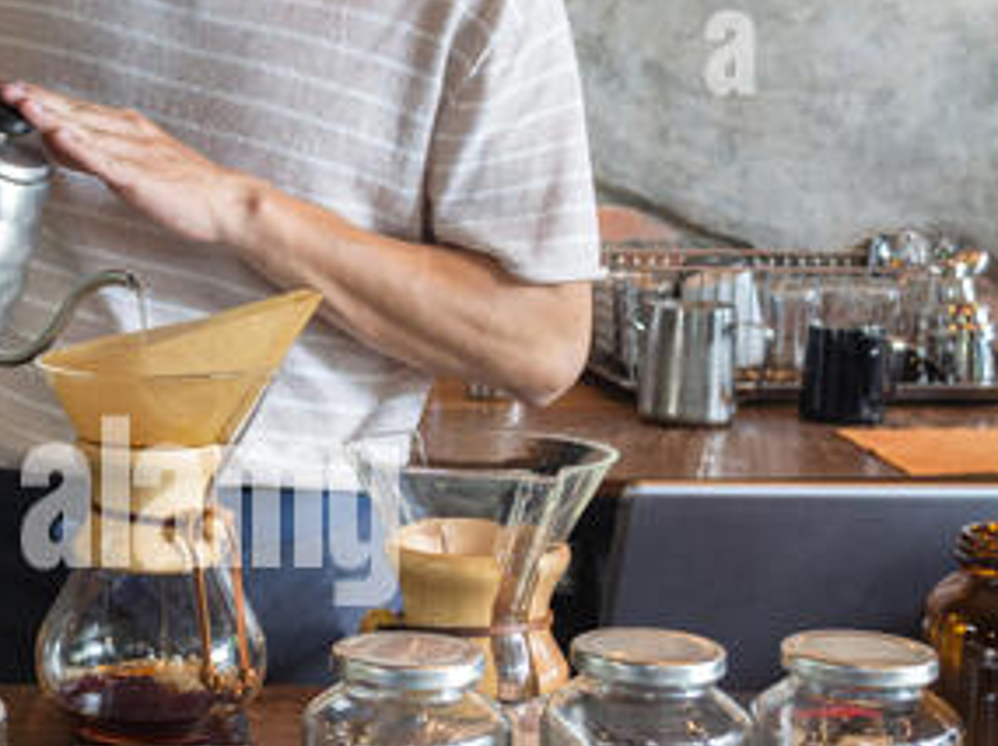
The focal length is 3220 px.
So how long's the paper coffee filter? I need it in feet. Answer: 0.5
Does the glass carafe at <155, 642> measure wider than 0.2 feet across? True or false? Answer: True
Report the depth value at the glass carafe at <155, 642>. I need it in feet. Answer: 5.9
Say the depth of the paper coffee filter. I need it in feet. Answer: 5.7
